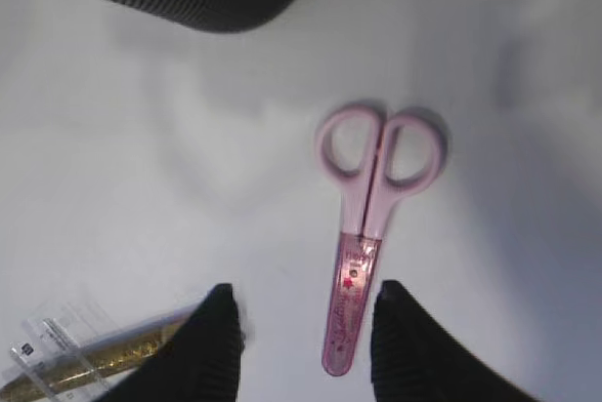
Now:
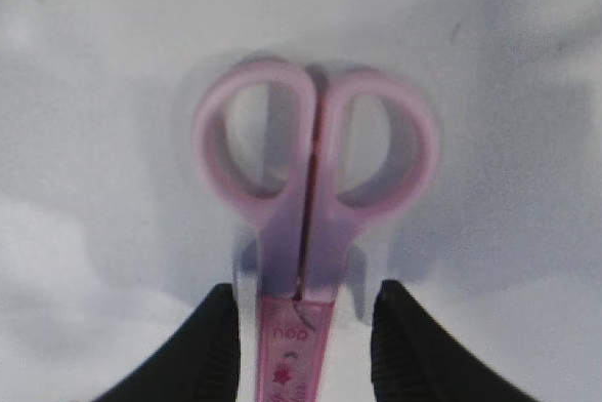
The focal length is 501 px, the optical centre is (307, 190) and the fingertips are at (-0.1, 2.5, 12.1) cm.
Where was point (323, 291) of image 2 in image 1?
[375, 233]
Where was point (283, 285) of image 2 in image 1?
[354, 227]
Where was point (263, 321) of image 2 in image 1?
[341, 247]
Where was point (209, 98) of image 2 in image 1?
[325, 125]
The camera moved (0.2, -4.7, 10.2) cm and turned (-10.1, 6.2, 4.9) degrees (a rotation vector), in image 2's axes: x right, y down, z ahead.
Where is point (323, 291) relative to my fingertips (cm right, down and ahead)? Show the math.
Match in image 1: (375, 233)
Lens distortion: small
Corrected for the turn = (375, 233) rotated by (10.1, -6.2, -4.9) degrees = (320, 141)
Shift in y = 141 − 291 = -150 px
Pixels from centre = 141 − 190 = -49 px
Depth = (focal length × move down − pixels from centre × move ahead) / shift = (501 × (-4.7) − (-49) × 10.2) / (-150) = (-2354.7 − (-499.8)) / (-150) = -1854.9 / (-150) = 12.4 cm
Right of the camera = (x − centre x) × depth / focal length = (323 − 307) × 12.4 / 501 = 0.4 cm
Down from the camera = (y − centre y) × depth / focal length = (291 − 190) × 12.4 / 501 = 2.5 cm
From the fingertips = (right, down, depth) − fingertips = (0.4, 2.5, 12.4) − (-0.1, 2.5, 12.1) = (0.5, 0.0, 0.3) cm
Between the fingers? yes
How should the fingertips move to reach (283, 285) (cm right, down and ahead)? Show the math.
Match in image 1: (354, 227)
Lens distortion: small
Corrected for the turn = (354, 227) rotated by (10.1, -6.2, -4.9) degrees = (299, 137)
Shift in y = 137 − 285 = -148 px
Pixels from centre = 137 − 190 = -53 px
Depth = (focal length × move down − pixels from centre × move ahead) / shift = (501 × (-4.7) − (-53) × 10.2) / (-148) = (-2354.7 − (-540.6)) / (-148) = -1814.1 / (-148) = 12.3 cm
Right of the camera = (x − centre x) × depth / focal length = (283 − 307) × 12.3 / 501 = -0.6 cm
Down from the camera = (y − centre y) × depth / focal length = (285 − 190) × 12.3 / 501 = 2.3 cm
From the fingertips = (right, down, depth) − fingertips = (-0.6, 2.3, 12.3) − (-0.1, 2.5, 12.1) = (-0.5, -0.2, 0.2) cm
Between the fingers? yes
